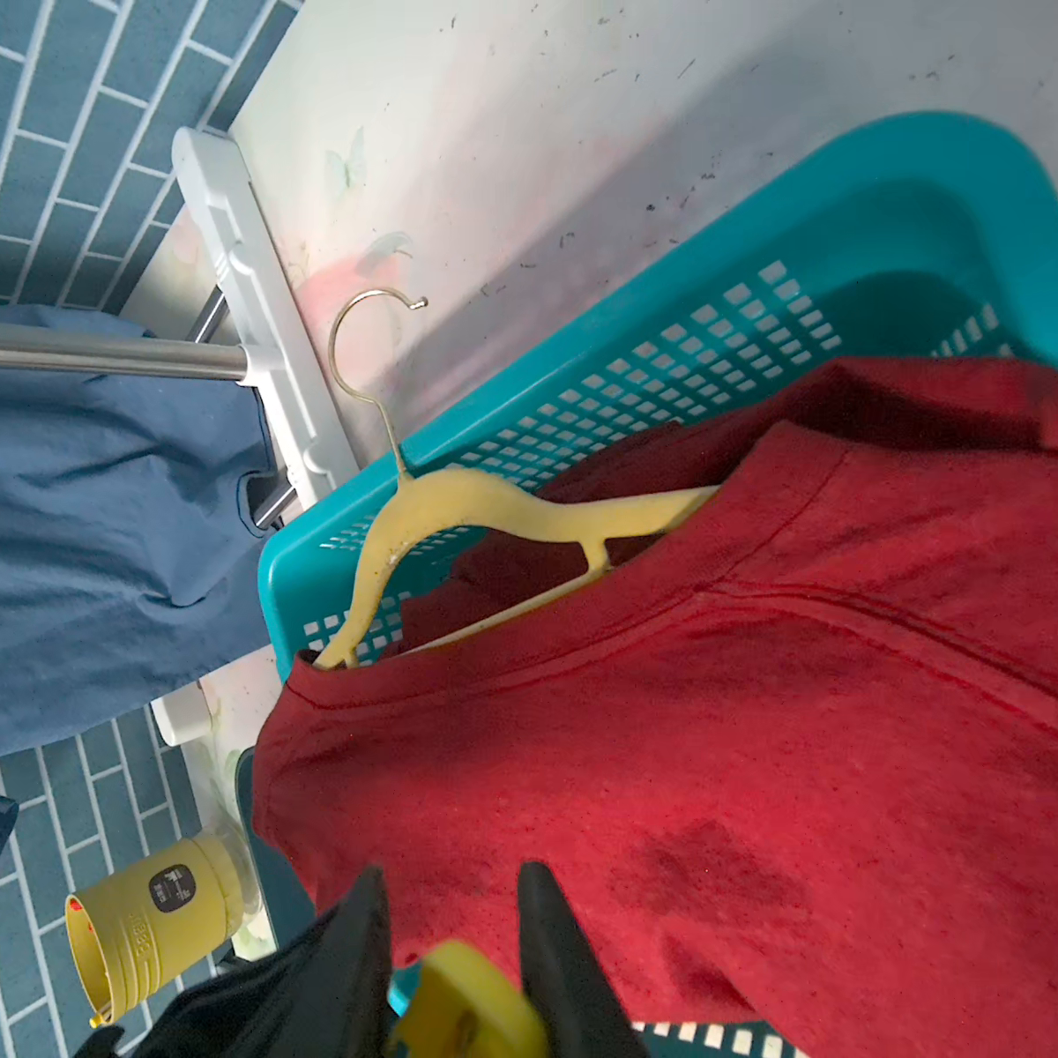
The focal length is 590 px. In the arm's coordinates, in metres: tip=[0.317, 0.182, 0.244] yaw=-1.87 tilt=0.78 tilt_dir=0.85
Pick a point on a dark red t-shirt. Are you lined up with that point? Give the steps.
Dark red t-shirt: pixel (869, 733)
Where the gripper would land if it went straight down: (702, 678)
Offset right in the picture ≈ 0.042 m
Offset up in the picture ≈ -0.003 m
Picture right, in the arm's axes = (cos(yaw), sin(yaw)) = (cos(-1.87), sin(-1.87)) = (-0.295, -0.956)
Picture up, in the arm's axes = (-sin(yaw), cos(yaw)) = (0.956, -0.295)
Move = offset right × picture right + offset up × picture up = 0.042 × (-0.295, -0.956) + (-0.003) × (0.956, -0.295) = (-0.015, -0.039) m
New position = tip + move = (0.317, 0.182) + (-0.015, -0.039) = (0.302, 0.143) m
Length of the move = √((-0.015)² + (-0.039)²) = 0.042 m
Lined up (within 0.02 m)? 0.042 ≥ 0.02, so no
